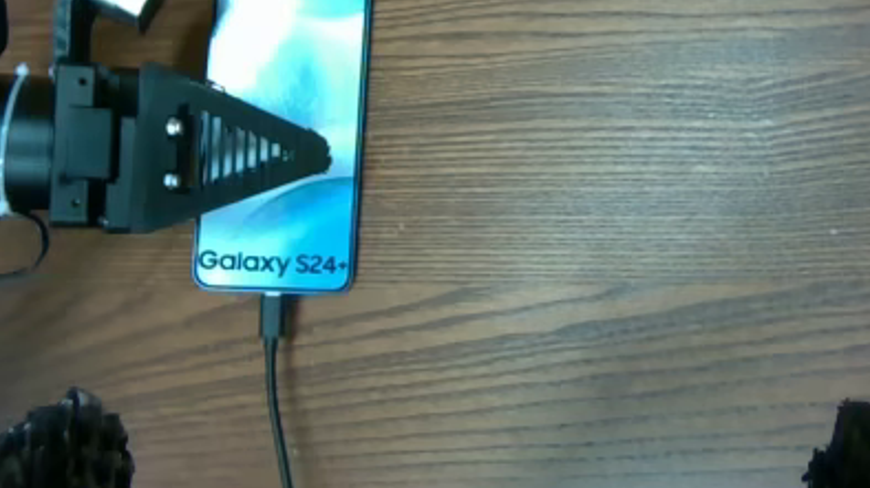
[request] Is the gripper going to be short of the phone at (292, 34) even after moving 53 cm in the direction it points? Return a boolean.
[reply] False
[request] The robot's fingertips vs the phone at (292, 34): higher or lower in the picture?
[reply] Lower
